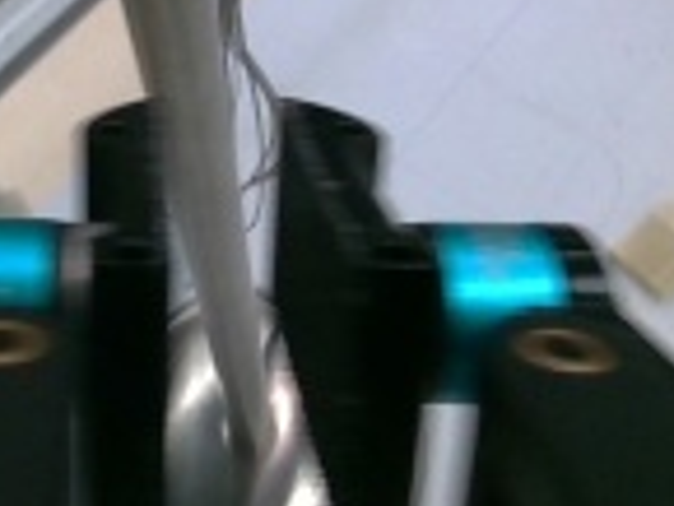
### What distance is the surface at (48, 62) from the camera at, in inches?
I'd say 22.6in.

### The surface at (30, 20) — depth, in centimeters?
That's 136.0cm.

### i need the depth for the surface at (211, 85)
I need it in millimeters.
It's about 213mm away.

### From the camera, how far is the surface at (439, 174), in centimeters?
Around 53.1cm.

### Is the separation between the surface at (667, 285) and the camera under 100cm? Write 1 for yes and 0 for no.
1

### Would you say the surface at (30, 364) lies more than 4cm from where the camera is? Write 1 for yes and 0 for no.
1

